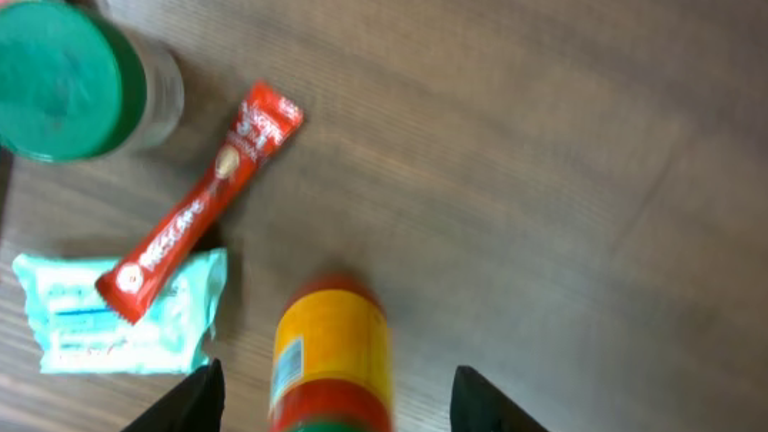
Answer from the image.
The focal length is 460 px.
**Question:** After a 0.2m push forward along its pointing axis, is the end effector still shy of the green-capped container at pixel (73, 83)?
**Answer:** No

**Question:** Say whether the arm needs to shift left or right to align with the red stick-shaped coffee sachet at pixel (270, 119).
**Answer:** left

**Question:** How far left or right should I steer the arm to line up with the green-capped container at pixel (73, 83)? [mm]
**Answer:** 108 left

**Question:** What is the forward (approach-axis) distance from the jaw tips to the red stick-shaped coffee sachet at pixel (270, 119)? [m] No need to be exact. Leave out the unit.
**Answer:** 0.19

